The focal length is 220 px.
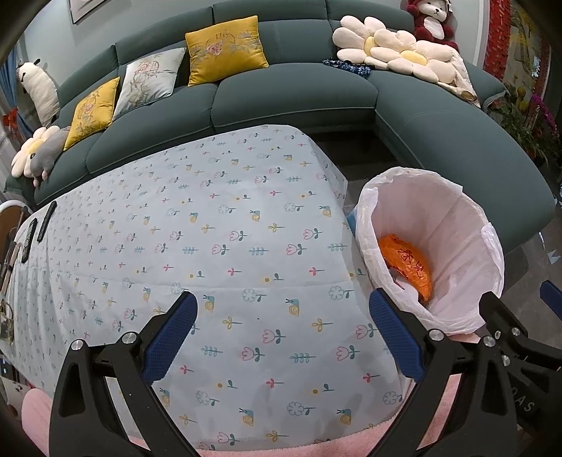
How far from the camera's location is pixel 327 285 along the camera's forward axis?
0.771ft

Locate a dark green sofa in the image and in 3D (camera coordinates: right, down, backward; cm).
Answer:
(299,97), at (7.0, -50.7, -73.0)

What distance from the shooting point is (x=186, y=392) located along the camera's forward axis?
17.1cm

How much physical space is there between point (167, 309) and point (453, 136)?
2.708ft

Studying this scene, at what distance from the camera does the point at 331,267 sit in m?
0.25

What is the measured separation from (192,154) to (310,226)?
0.31 m

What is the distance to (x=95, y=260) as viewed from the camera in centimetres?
28.2

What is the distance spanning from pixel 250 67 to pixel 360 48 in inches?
27.20

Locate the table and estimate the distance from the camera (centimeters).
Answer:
(210, 245), 28.2 centimeters

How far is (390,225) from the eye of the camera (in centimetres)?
38.1

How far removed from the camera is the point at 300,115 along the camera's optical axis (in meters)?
0.78

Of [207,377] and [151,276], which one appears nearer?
[207,377]

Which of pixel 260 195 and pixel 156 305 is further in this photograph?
pixel 260 195

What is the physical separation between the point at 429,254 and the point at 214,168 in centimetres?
46.3

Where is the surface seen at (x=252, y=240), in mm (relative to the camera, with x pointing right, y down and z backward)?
(-37, 15, -280)

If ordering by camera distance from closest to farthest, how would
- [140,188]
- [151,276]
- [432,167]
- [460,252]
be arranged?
1. [151,276]
2. [460,252]
3. [140,188]
4. [432,167]

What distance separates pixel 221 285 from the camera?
0.812ft

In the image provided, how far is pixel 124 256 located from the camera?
0.930ft

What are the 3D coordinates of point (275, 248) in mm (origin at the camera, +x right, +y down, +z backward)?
(-6, 25, -270)
